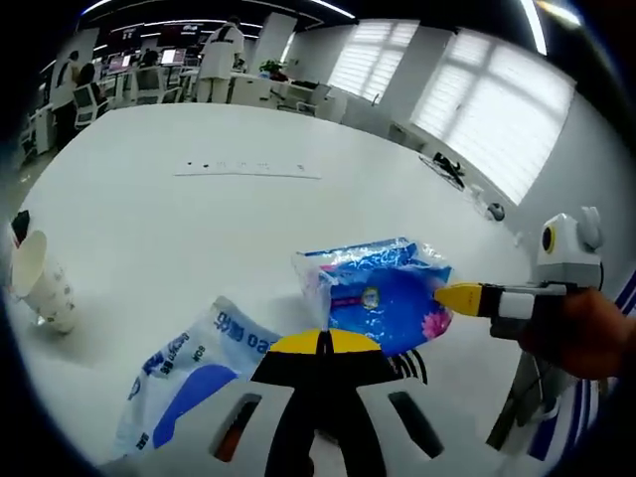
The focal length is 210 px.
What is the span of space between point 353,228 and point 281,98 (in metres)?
3.44

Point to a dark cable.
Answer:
(411, 367)

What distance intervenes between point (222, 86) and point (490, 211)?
9.734 ft

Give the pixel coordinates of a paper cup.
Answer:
[40, 287]

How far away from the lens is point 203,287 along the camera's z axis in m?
0.18

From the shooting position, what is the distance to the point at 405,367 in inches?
6.73

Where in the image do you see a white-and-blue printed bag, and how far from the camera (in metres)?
(189, 373), 0.111 metres

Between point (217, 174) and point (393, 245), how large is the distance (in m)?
0.30

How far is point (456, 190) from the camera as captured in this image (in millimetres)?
1025

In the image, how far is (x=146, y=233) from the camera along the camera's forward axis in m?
0.18

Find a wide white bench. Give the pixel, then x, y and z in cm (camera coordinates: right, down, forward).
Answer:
(248,220), at (-10.0, -2.3, 26.5)

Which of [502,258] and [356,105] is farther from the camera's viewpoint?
[356,105]

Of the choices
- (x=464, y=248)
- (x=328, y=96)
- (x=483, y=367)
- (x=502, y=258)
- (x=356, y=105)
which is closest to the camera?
(x=483, y=367)

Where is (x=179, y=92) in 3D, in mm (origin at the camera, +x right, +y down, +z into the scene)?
(-1722, -1708, 1584)

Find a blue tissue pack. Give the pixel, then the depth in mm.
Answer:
(383, 294), 153 mm

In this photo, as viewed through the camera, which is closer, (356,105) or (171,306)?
(171,306)

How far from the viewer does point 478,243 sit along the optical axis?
552 millimetres

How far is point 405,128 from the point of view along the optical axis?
2.43 meters

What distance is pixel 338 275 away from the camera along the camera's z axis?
0.14 metres

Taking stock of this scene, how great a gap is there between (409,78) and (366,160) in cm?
275.9

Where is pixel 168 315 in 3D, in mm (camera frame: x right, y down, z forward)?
(-141, 70, 141)

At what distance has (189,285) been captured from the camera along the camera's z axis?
0.17 meters
